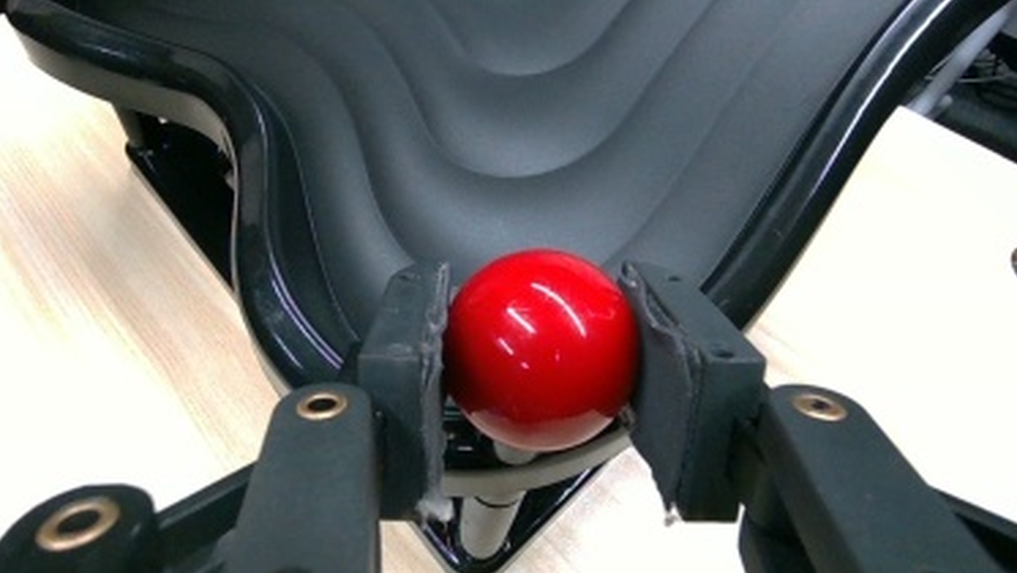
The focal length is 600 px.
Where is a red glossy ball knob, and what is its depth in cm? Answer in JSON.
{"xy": [541, 353], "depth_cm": 8.4}
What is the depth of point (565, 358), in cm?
8.4
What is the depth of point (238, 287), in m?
0.138
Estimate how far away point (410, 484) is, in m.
0.074
